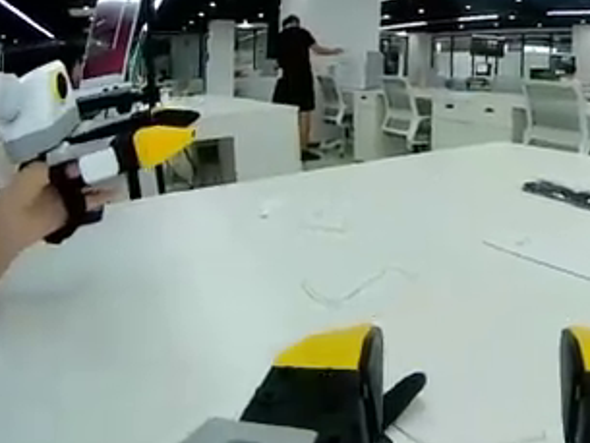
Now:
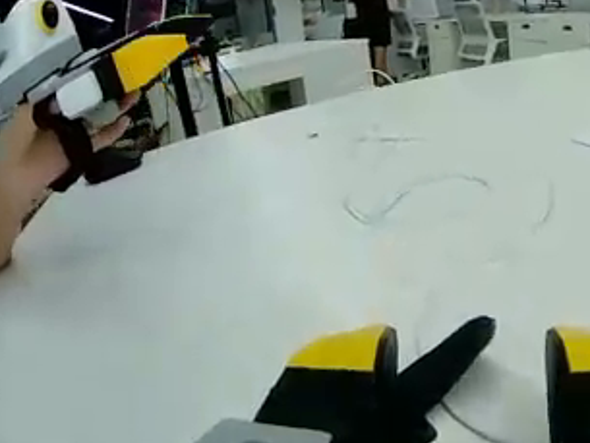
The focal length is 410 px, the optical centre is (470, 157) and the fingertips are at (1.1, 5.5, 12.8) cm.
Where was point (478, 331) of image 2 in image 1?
[415, 382]
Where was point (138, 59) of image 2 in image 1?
[152, 143]
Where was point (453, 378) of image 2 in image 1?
[398, 412]
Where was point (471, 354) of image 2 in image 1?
[409, 398]
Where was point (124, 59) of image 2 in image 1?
[142, 142]
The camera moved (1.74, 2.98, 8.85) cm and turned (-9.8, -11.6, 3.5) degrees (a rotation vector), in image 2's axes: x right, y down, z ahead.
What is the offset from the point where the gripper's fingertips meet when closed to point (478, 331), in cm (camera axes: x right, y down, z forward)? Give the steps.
In image 1: (415, 382)
Lens distortion: too large to triangulate
Depth ≈ 15.1 cm
Right of the camera ≈ 0.3 cm
Down from the camera ≈ 6.9 cm
Offset = (right, down, depth) - fingertips = (0.3, 6.9, 15.1) - (1.1, 5.5, 12.8) = (-0.8, 1.4, 2.3) cm
Between the fingers? no
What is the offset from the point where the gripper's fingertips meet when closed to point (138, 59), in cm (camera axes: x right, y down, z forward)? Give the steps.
In image 1: (152, 143)
Lens distortion: too large to triangulate
Depth ≈ 19.2 cm
Right of the camera ≈ -21.2 cm
Down from the camera ≈ -6.3 cm
Offset = (right, down, depth) - fingertips = (-21.2, -6.3, 19.2) - (1.1, 5.5, 12.8) = (-22.3, -11.8, 6.4) cm
Between the fingers? no
